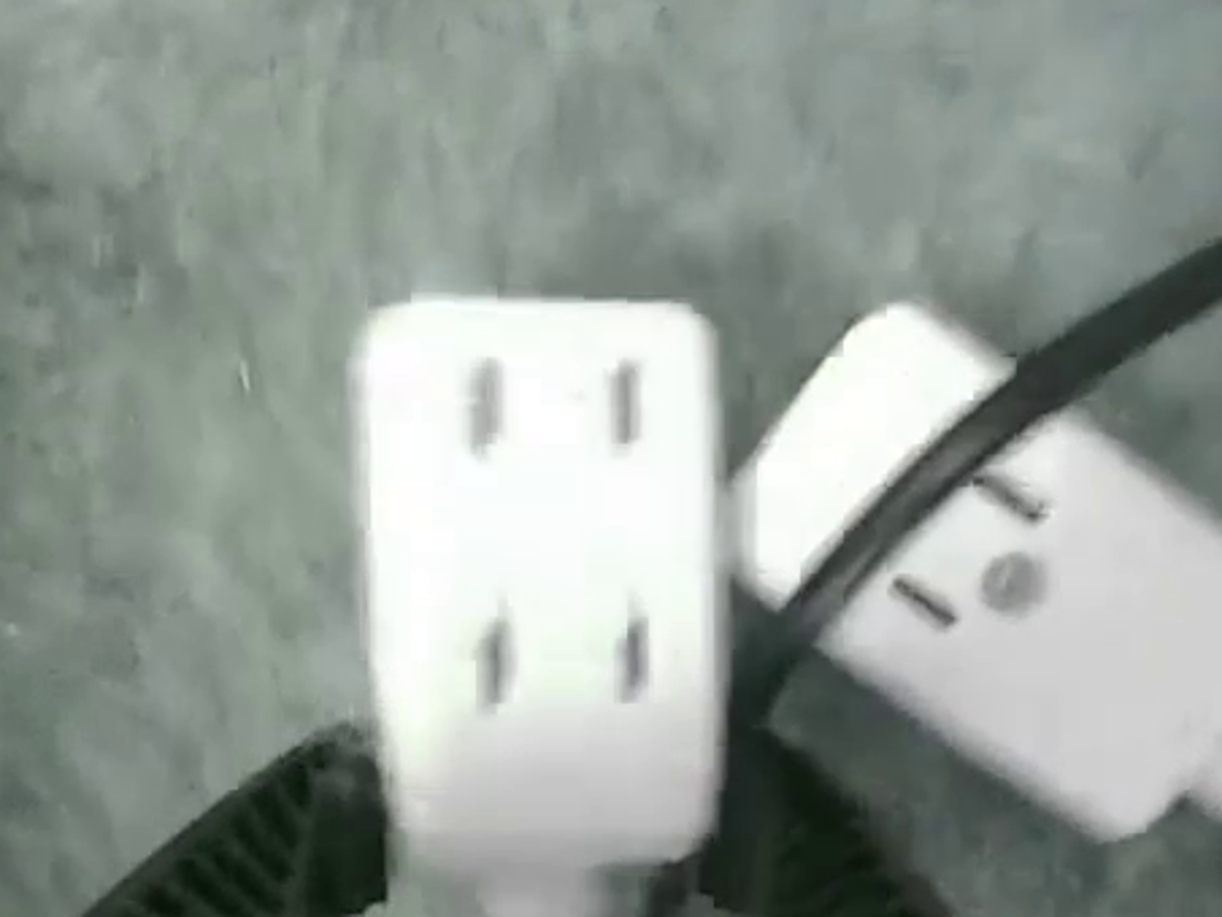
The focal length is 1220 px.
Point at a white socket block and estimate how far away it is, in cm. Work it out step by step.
Pixel: (542, 574)
Endpoints: (528, 298), (558, 873)
Size in the image = √((558 - 528)² + (873 - 298)²) = 576 px
True size ≈ 5.3 cm
Depth = focal length × true size / size in the image = 1220 × 5.3 / 576 = 11.2 cm
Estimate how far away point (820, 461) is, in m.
0.110
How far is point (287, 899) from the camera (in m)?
0.102
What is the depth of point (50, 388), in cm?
14.0
